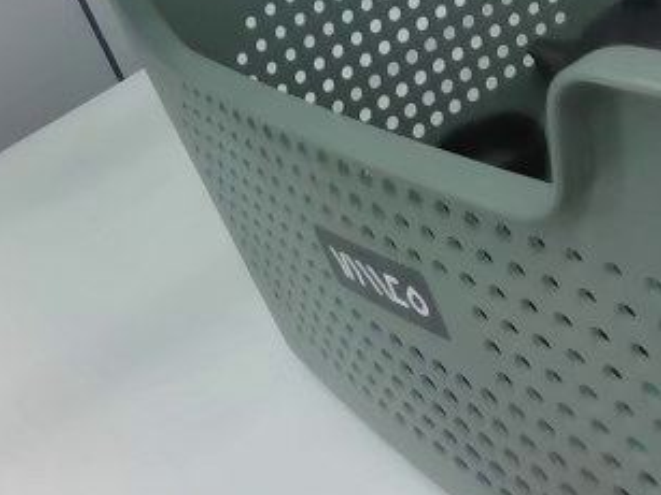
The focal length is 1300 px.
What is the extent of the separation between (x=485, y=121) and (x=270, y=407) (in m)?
0.154

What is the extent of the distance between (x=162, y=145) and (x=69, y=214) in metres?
0.066

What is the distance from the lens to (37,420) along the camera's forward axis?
0.539 metres

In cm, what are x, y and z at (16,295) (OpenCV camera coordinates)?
(-15.3, 2.4, 63.4)

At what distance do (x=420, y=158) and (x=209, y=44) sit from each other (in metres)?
0.221

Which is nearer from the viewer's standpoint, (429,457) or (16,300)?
(429,457)

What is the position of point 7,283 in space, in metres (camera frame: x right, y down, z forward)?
(-0.161, 0.018, 0.648)

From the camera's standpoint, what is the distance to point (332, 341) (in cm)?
42.0

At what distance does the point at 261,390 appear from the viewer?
500mm

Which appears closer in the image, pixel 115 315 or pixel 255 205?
pixel 255 205

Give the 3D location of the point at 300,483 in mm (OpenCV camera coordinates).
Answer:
(-10, 80, 450)

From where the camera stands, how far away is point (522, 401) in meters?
0.316

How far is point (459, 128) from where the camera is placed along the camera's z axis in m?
0.554

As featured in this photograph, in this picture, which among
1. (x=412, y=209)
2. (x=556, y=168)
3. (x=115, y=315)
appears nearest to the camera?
(x=556, y=168)

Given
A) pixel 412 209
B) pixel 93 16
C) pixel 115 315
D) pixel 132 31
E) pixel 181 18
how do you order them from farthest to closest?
pixel 93 16, pixel 115 315, pixel 181 18, pixel 132 31, pixel 412 209

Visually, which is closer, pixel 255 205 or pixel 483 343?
pixel 483 343

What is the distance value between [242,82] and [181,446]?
188mm

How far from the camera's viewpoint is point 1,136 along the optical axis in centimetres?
97.6

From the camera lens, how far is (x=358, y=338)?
392 mm

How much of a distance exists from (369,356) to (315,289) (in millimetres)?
28

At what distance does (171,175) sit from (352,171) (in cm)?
37.6

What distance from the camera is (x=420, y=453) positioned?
409mm

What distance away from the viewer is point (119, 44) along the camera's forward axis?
99.5 centimetres
